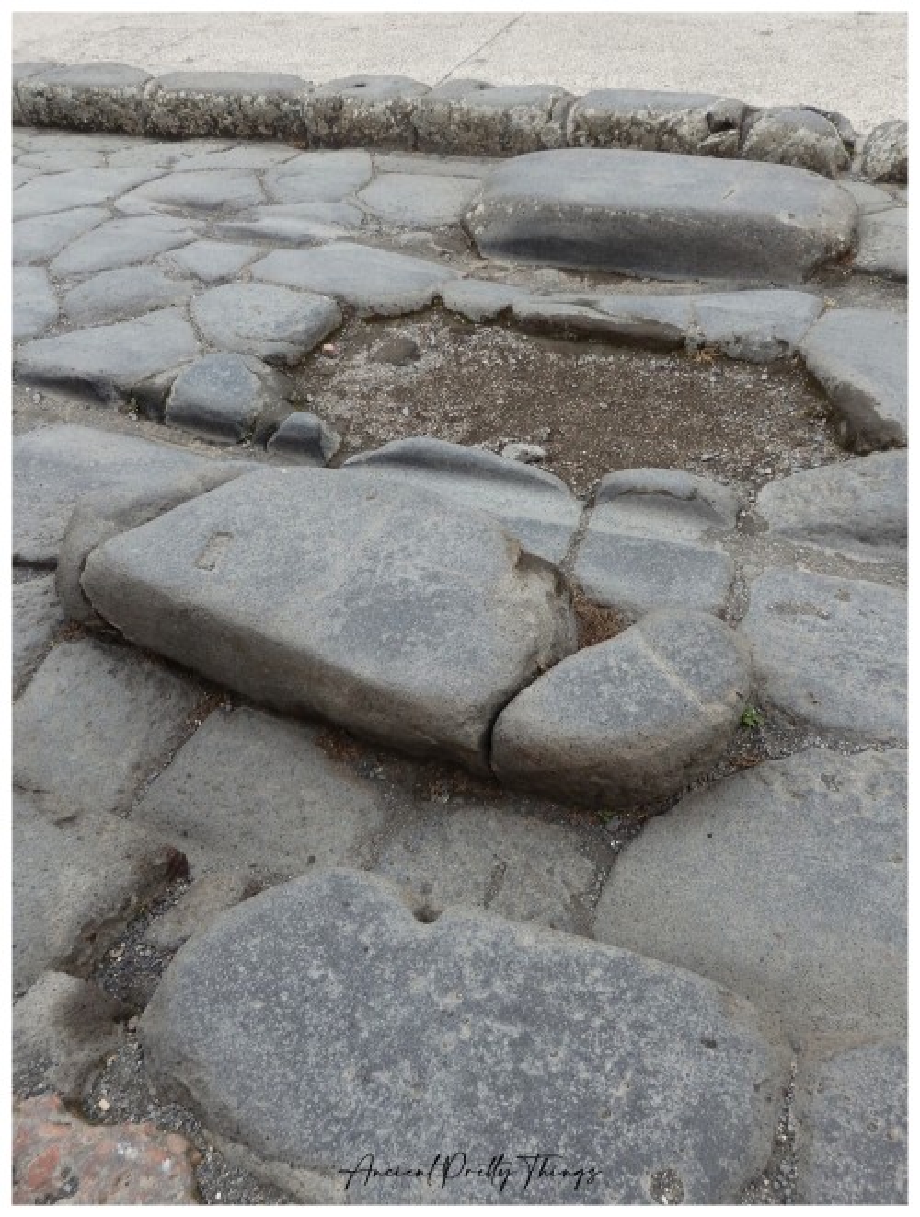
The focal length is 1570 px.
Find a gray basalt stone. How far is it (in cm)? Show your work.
Position in the image: (341, 602)
Edges: (91, 555), (573, 647)
Size in pixels = √((573 - 91)² + (647 - 555)²) = 491 px
Real size ≈ 80.2 cm
Distance = focal length × real size / size in pixels = 1570 × 80.2 / 491 = 256.4 cm
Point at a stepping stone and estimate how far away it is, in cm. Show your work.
Position in the image: (455, 1054)
Edges: (151, 1004), (775, 1109)
Size in pixels = √((775 - 151)² + (1109 - 1004)²) = 633 px
Real size ≈ 81.8 cm
Distance = focal length × real size / size in pixels = 1570 × 81.8 / 633 = 202.9 cm
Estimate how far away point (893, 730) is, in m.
2.52
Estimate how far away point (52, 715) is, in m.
2.69
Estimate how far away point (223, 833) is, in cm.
249.7
